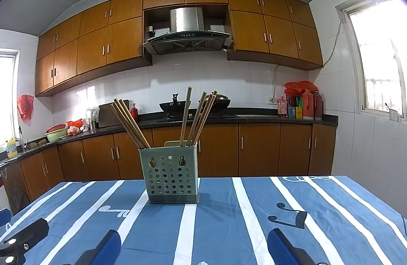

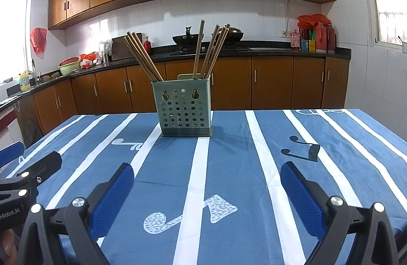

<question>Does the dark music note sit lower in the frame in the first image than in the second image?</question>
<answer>Yes.</answer>
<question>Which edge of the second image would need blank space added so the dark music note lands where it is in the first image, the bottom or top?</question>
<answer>Top.</answer>
